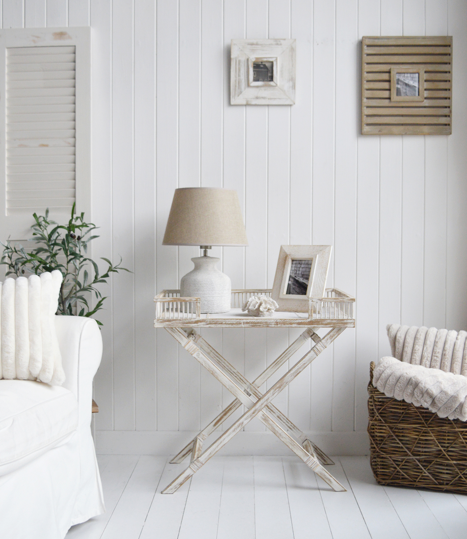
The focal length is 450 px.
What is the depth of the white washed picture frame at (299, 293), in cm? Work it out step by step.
Opposite edges: (301, 245), (301, 312)
Physical span ≈ 28.4 cm
Span in pixels = 312 − 245 = 67 px
Depth = focal length × physical span ÷ span in pixels = 450 × 28.4 ÷ 67 = 190.7 cm
